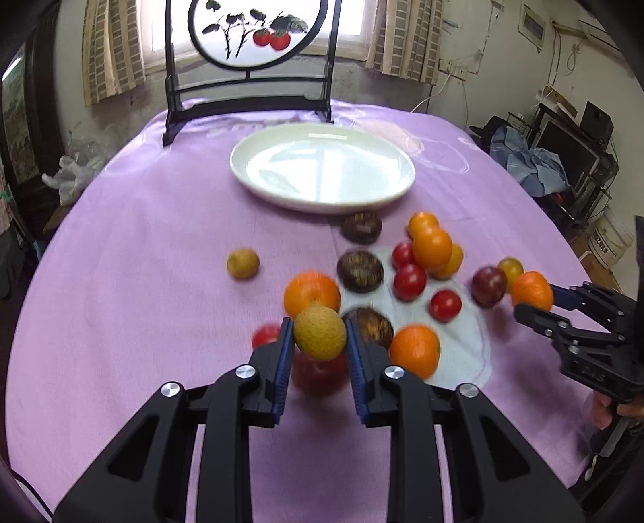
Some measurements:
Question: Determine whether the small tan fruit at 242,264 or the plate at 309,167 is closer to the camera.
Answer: the small tan fruit

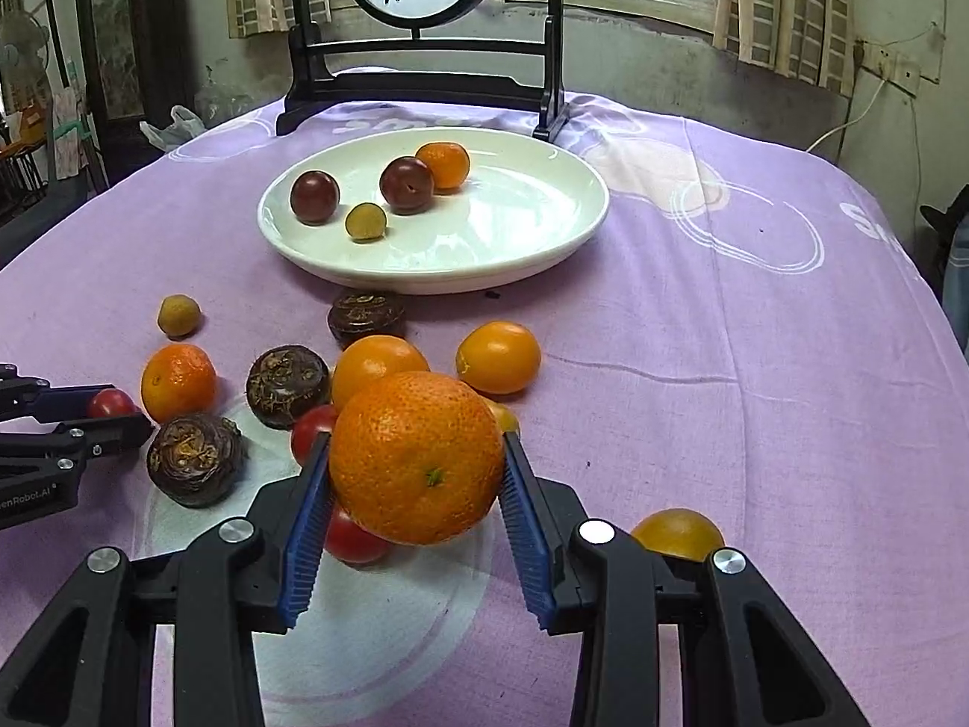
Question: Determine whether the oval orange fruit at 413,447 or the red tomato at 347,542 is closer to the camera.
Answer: the oval orange fruit

